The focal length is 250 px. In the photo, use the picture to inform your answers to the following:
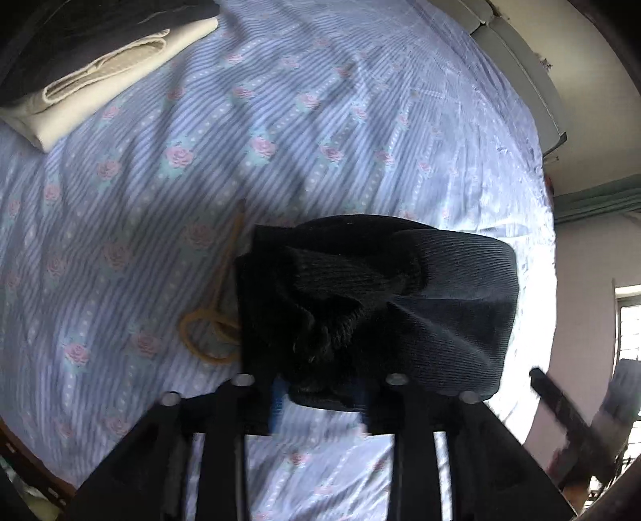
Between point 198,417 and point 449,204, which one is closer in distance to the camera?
point 198,417

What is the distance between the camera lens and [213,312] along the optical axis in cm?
16.1

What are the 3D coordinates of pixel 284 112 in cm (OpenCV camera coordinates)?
(-3.1, -15.0, 19.7)

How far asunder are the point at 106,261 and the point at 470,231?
16.09 inches

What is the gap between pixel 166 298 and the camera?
0.148 m

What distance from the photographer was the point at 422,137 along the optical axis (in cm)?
28.0

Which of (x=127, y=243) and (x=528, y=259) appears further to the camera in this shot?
(x=528, y=259)

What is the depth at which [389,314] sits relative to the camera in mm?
120

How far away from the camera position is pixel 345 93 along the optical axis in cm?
23.2

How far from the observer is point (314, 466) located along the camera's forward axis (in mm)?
182

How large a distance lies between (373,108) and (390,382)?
0.961ft

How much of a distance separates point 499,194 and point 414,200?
286 millimetres

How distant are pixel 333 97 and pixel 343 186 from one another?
11.6 cm

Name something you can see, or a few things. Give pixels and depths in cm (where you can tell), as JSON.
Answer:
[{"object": "tan drawstring", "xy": [216, 321], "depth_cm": 16.2}, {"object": "dark navy corduroy pants", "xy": [373, 305]}]

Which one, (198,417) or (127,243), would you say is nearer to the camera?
(198,417)

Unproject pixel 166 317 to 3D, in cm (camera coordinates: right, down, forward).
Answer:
(-10.4, 3.1, 14.7)

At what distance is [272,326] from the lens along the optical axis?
0.121m

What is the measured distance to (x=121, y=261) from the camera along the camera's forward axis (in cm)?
13.5
